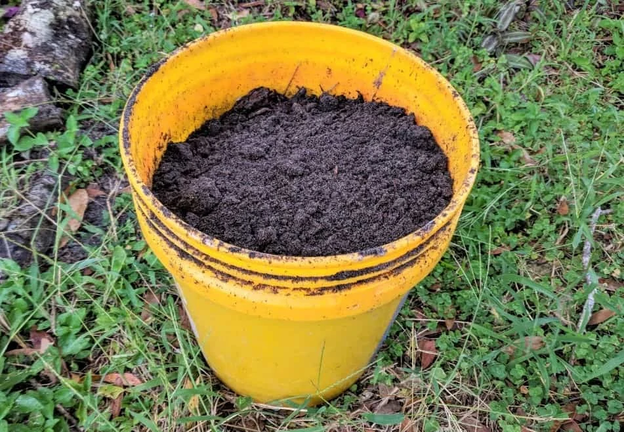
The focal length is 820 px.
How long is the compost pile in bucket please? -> Roughly 295mm.
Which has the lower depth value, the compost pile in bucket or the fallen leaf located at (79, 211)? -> The compost pile in bucket.
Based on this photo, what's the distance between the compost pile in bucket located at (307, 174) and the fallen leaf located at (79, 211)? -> Roughly 359mm.
